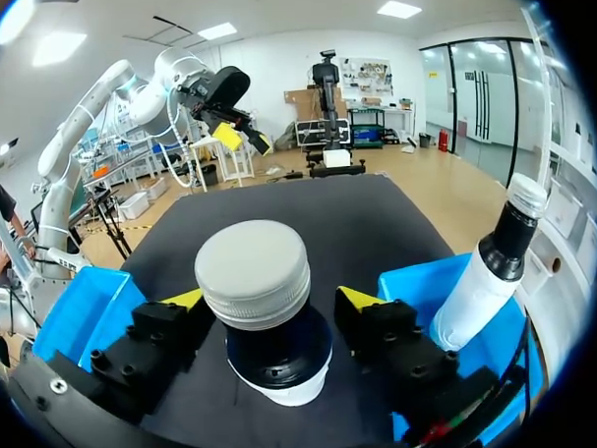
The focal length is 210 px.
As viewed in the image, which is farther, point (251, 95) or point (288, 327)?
point (251, 95)

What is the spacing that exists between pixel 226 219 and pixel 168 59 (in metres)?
0.419

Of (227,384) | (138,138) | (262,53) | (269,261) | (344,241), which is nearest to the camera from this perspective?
(269,261)

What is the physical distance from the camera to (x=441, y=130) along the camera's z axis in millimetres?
3257

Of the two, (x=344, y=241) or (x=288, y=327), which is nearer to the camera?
(x=288, y=327)

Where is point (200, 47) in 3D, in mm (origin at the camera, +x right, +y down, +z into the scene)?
(-1854, -3476, 2614)

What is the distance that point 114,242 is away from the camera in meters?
1.088

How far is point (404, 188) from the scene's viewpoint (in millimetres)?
2134

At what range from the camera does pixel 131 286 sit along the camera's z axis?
0.222 meters

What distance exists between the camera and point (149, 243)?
1.344 ft

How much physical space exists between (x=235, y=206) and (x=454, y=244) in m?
1.655

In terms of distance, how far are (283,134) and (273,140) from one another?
232 mm

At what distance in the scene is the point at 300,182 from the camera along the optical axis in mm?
603

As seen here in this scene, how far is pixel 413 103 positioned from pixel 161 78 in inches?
189.54

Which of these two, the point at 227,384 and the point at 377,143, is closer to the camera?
the point at 227,384

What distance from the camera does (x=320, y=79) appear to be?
1.902 metres

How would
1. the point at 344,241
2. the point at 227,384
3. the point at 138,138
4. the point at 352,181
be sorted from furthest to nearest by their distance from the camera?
1. the point at 138,138
2. the point at 352,181
3. the point at 344,241
4. the point at 227,384

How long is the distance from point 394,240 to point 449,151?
13.918 feet

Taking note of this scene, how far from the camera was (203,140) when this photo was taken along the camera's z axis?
204.2cm

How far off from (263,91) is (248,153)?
1.552 m

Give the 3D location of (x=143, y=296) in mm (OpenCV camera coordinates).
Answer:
(-242, 118, 247)

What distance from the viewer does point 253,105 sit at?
11.508ft

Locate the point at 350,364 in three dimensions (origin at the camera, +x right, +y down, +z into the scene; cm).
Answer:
(6.1, 15.6, 18.8)
